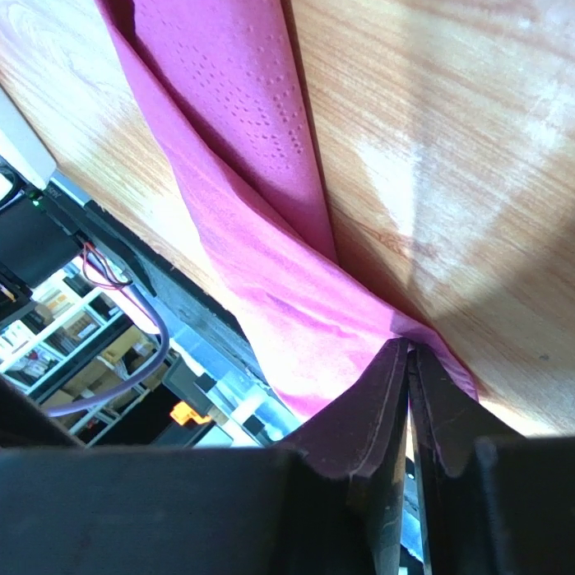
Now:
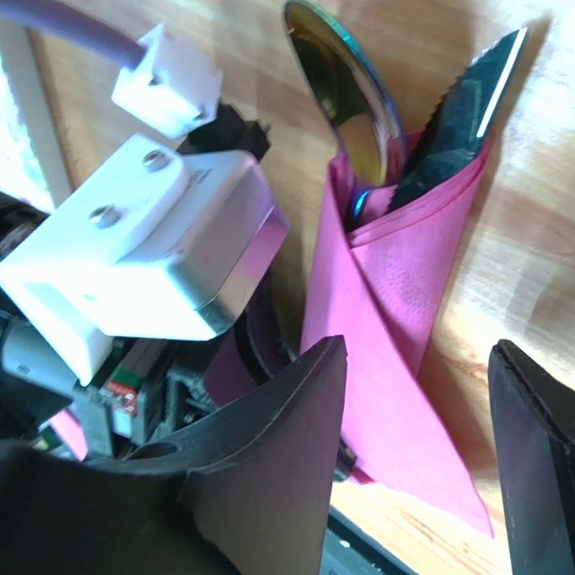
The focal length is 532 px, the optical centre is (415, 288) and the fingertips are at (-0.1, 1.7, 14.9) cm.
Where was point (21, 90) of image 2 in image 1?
out of view
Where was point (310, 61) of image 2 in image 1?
out of view
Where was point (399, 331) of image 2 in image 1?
[257, 180]
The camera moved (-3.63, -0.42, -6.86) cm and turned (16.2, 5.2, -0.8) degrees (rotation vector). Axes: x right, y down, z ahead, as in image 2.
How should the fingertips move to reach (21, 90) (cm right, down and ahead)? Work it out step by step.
In image 1: out of view, so can't triangulate
Estimated depth ≈ 24.1 cm
Right of the camera ≈ -18.1 cm
Down from the camera ≈ -9.1 cm
Offset = (right, down, depth) - fingertips = (-18.1, -9.1, 24.1) - (-0.1, 1.7, 14.9) = (-18.0, -10.8, 9.2) cm
Between the fingers? no
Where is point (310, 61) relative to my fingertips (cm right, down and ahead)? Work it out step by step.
In image 1: out of view, so can't triangulate
Estimated depth ≈ 13.3 cm
Right of the camera = (x - centre x) * depth / focal length = (310 - 415) * 13.3 / 532 = -2.6 cm
Down from the camera = (y - centre y) * depth / focal length = (61 - 288) * 13.3 / 532 = -5.7 cm
Offset = (right, down, depth) - fingertips = (-2.6, -5.7, 13.3) - (-0.1, 1.7, 14.9) = (-2.5, -7.4, -1.6) cm
Between the fingers? no
